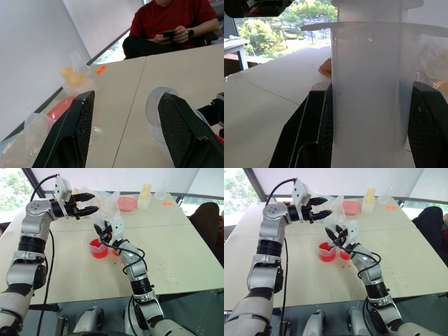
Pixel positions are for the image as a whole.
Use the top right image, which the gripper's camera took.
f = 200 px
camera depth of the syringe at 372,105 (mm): 81
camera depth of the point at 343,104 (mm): 86
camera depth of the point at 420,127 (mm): 74
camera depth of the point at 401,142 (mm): 87
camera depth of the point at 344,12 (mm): 77
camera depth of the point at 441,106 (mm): 68
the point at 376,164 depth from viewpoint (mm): 88
